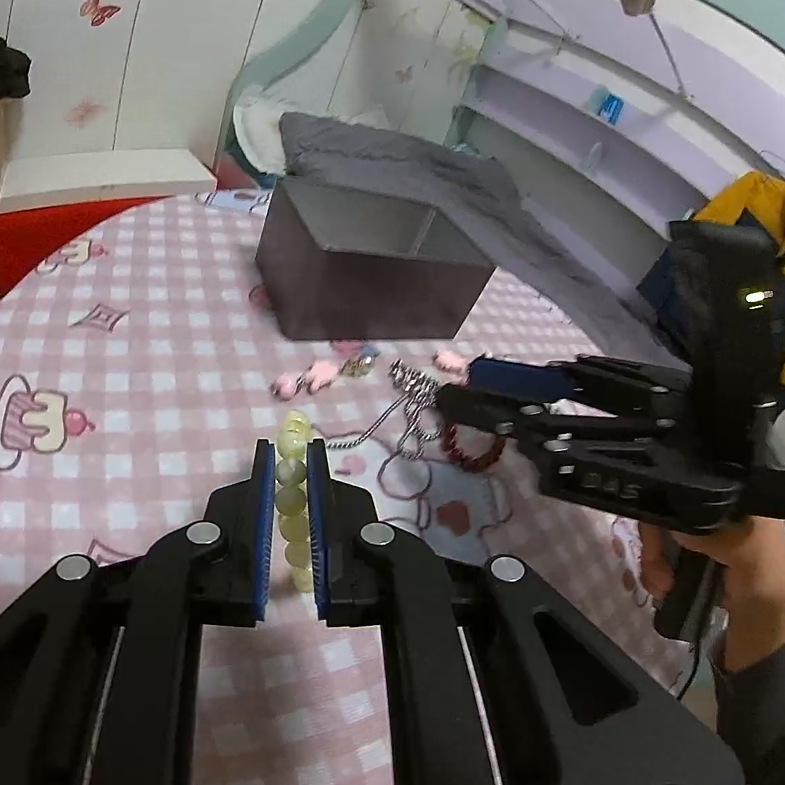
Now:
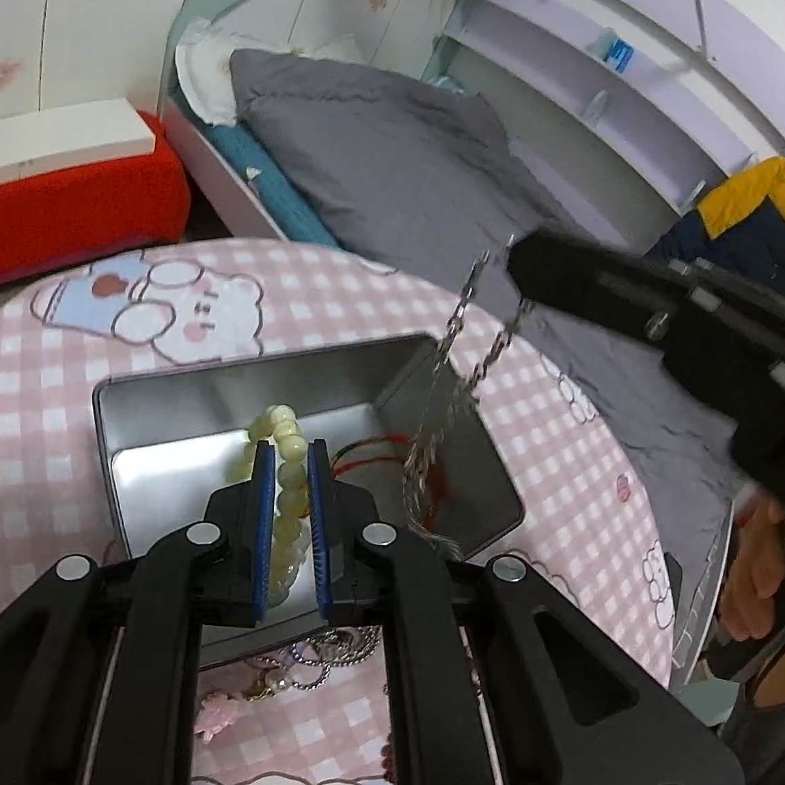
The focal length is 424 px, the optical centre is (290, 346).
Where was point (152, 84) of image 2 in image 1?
[211, 139]
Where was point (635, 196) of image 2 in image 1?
[633, 236]
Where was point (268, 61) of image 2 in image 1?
[313, 123]
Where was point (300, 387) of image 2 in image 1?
[367, 224]
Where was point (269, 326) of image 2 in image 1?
hidden
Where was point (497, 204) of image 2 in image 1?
[506, 243]
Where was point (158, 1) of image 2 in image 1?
[220, 66]
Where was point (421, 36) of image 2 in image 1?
[441, 106]
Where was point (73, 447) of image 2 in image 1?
[231, 251]
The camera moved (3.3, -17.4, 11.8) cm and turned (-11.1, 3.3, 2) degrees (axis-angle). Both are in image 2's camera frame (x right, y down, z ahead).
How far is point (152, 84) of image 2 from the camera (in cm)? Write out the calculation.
Match in image 1: (211, 139)
Lens distortion: too large to triangulate
Depth: about 105.0 cm
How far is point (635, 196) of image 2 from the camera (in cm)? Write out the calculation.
Match in image 1: (633, 236)
Lens distortion: too large to triangulate
Depth: about 101.4 cm
